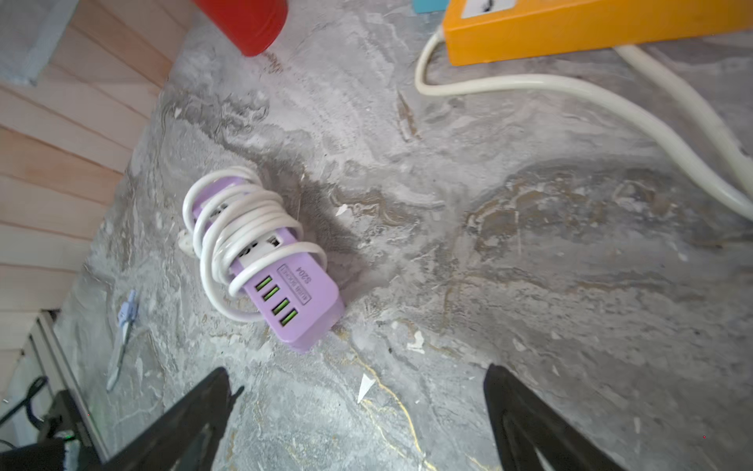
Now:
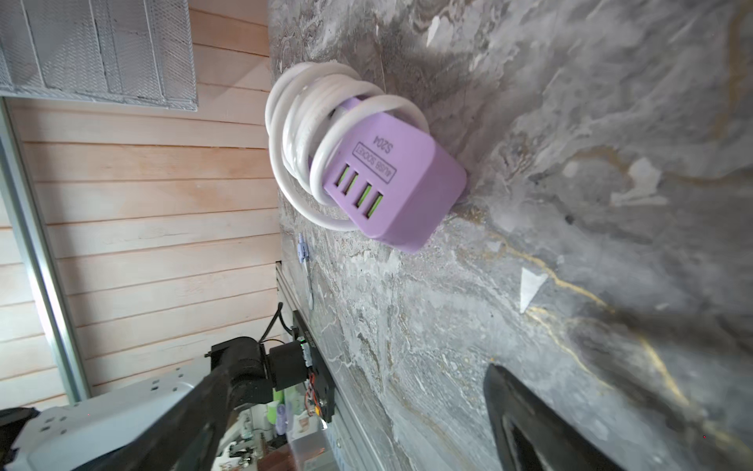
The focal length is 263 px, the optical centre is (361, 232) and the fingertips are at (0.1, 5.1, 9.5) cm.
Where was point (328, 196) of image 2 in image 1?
[245, 294]
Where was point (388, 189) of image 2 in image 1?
[303, 309]
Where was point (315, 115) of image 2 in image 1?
[257, 231]
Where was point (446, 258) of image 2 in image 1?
[315, 358]
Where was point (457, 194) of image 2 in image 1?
[337, 319]
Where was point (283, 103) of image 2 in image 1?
[233, 208]
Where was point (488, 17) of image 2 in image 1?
[372, 228]
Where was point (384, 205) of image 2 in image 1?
[297, 320]
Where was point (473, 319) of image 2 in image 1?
[325, 407]
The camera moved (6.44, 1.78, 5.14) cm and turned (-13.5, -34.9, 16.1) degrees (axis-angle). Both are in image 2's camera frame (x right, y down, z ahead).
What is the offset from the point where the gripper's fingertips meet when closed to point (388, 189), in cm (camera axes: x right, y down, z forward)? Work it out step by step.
Same point in image 1: (303, 309)
Lens distortion: small
Corrected for the turn = (303, 309) rotated by (13.5, 34.9, -16.1) degrees = (484, 237)
Parallax in x = 484 - 388 = 96 px
Pixels from centre = 484 - 361 = 123 px
Depth = (focal length * move right - pixels from centre * move ahead) / parallax = (263 * 6.44 - 123 * 5.14) / 96 = (1693.72 - 632.22) / 96 = 1061.5 / 96 = 11.1 cm
Right of the camera = (x - centre x) * depth / focal length = (388 - 361) * 11.1 / 263 = 1.1 cm
Down from the camera = (y - centre y) * depth / focal length = (189 - 232) * 11.1 / 263 = -1.8 cm
Offset = (right, down, depth) - fingertips = (1.1, -1.8, 11.1) - (0.1, 5.1, 9.5) = (1.0, -6.9, 1.6) cm
Between the fingers? no
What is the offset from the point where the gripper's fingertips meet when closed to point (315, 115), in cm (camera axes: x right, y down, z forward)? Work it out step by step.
Same point in image 1: (257, 231)
Lens distortion: small
Corrected for the turn = (257, 231) rotated by (13.5, 34.9, -16.1) degrees = (416, 174)
Parallax in x = 416 - 315 = 101 px
Pixels from centre = 416 - 361 = 55 px
Depth = (focal length * move right - pixels from centre * move ahead) / parallax = (263 * 6.44 - 55 * 5.14) / 101 = (1693.72 - 282.7) / 101 = 1411.02 / 101 = 14.0 cm
Right of the camera ≈ -2.5 cm
Down from the camera ≈ -5.8 cm
Offset = (right, down, depth) - fingertips = (-2.5, -5.8, 14.0) - (0.1, 5.1, 9.5) = (-2.6, -10.9, 4.5) cm
Between the fingers? no
